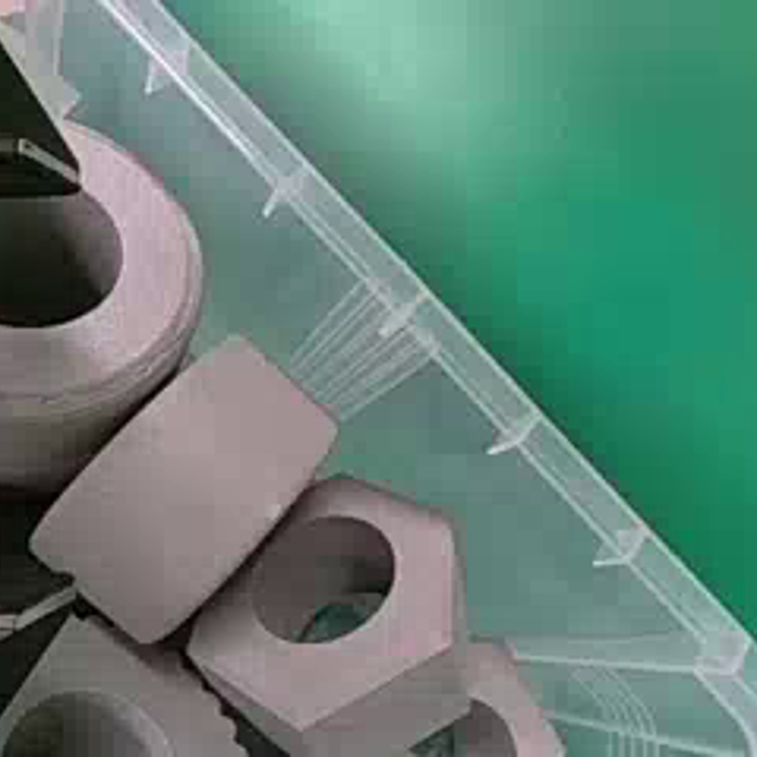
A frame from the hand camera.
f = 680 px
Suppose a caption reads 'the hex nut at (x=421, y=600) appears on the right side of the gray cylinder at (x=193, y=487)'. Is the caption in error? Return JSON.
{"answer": "no"}
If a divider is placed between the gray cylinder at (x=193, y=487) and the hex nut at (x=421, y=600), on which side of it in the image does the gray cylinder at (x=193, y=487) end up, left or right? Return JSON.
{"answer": "left"}
